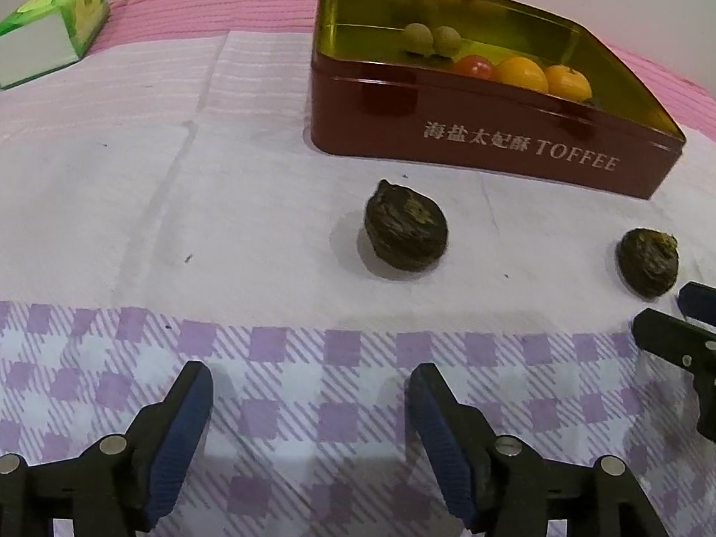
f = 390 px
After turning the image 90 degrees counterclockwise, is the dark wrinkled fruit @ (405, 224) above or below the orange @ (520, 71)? below
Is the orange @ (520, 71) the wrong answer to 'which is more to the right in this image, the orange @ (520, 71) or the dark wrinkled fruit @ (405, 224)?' no
